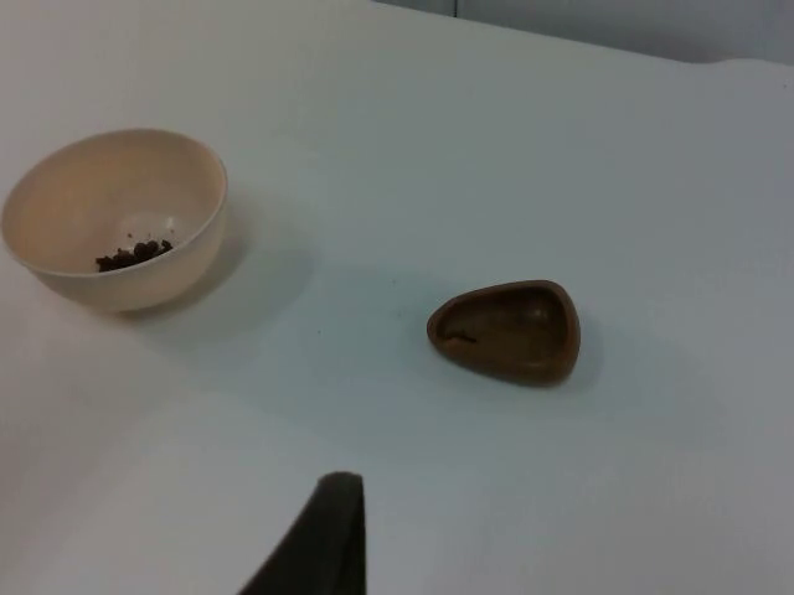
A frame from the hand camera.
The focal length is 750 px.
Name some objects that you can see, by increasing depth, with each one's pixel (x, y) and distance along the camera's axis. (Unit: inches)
1. brown wooden dish: [519, 331]; 18.9 in
2. beige bowl: [92, 197]; 21.6 in
3. dark brown crumbs: [142, 252]; 21.6 in

